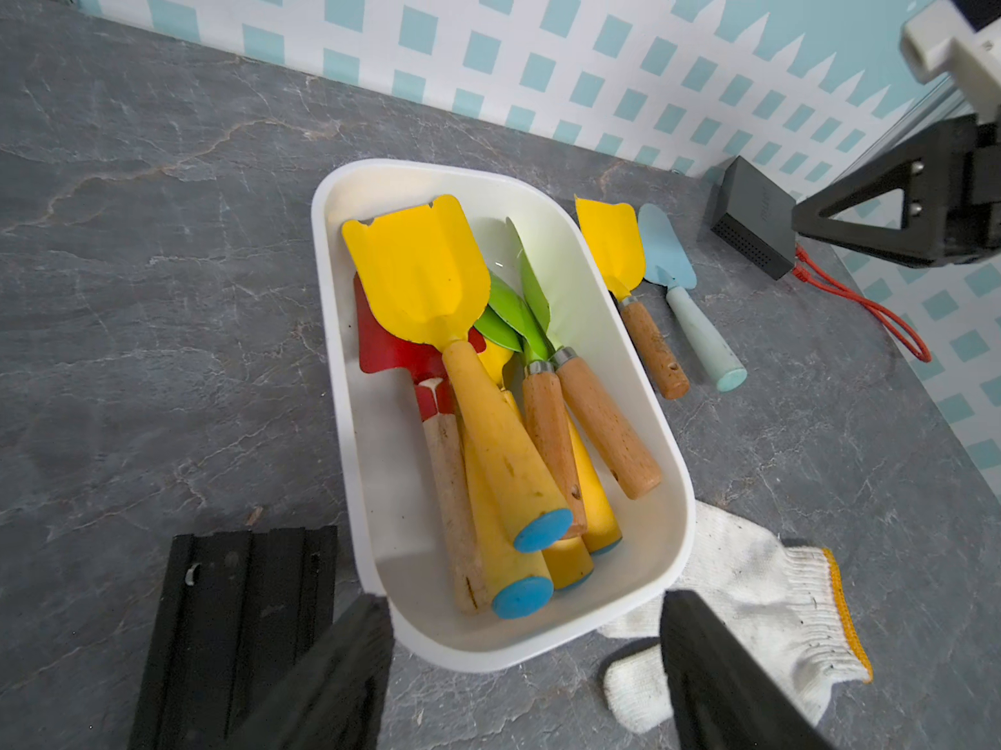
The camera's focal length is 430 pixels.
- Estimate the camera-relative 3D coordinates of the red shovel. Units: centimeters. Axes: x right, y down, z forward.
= (-7.1, -1.1, 23.0)
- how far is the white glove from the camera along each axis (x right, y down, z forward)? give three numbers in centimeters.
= (16.3, 13.1, 28.2)
